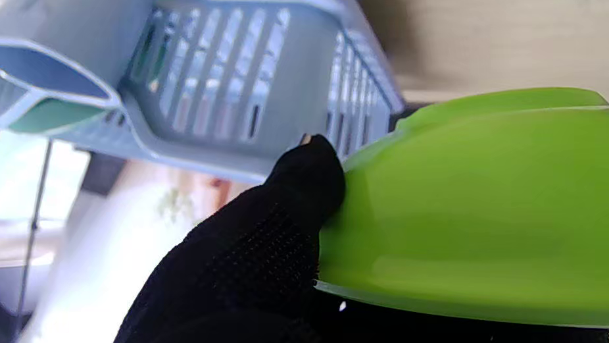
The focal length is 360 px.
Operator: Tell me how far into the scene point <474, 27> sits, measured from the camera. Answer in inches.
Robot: 13in.
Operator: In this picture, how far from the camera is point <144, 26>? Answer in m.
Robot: 0.30m.
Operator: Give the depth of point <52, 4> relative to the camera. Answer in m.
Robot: 0.27m.
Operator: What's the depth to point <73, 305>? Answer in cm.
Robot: 103cm.
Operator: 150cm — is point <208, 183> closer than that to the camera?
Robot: Yes.
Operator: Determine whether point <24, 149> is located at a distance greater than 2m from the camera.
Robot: Yes.
